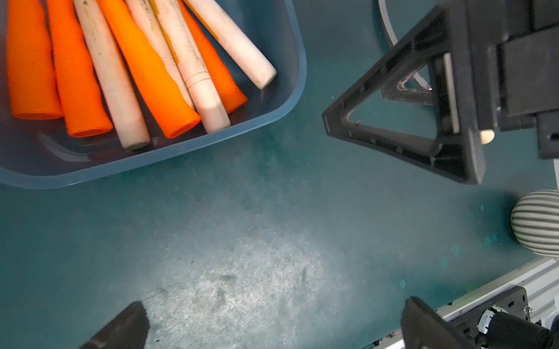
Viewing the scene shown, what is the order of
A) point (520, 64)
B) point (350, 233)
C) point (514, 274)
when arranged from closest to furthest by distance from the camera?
point (520, 64), point (350, 233), point (514, 274)

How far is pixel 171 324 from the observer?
231mm

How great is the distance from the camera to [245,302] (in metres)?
0.261

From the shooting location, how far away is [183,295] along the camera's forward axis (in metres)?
0.238

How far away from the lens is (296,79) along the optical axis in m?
0.219

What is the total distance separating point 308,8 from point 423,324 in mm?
334

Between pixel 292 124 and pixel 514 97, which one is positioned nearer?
pixel 514 97

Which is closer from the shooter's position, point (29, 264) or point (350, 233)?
point (29, 264)

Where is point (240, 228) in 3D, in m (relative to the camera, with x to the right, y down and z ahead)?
(-0.043, 0.056, 0.264)

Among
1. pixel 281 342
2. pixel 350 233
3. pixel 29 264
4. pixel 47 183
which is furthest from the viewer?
pixel 350 233

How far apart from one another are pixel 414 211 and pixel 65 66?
42.7 centimetres

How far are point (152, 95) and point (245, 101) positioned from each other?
0.091 m

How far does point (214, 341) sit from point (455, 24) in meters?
0.297

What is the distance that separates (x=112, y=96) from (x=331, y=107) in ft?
0.596

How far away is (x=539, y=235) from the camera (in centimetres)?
40.2

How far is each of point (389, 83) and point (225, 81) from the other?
165mm

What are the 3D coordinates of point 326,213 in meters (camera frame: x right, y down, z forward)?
(0.058, 0.046, 0.306)

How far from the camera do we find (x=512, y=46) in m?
0.099

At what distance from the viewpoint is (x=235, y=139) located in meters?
0.268

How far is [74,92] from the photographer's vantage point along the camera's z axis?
7.58 inches

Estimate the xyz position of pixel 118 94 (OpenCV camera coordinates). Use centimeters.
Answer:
(-13.8, -6.4, 20.3)

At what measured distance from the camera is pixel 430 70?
0.118 metres

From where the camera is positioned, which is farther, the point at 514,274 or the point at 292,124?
the point at 514,274
